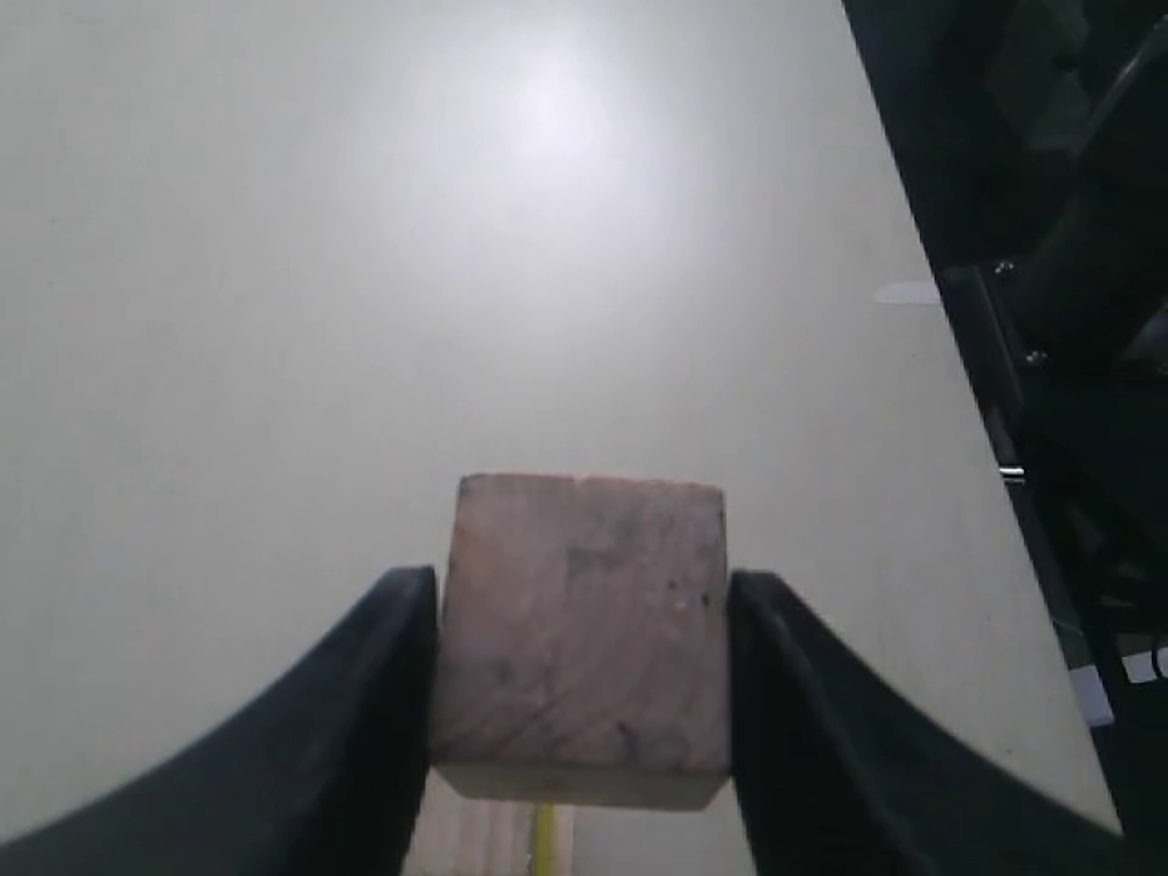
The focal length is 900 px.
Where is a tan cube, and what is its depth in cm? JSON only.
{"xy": [586, 564], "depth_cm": 11.4}
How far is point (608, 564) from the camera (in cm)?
11.4
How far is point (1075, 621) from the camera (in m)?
0.459
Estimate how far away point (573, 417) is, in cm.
48.6
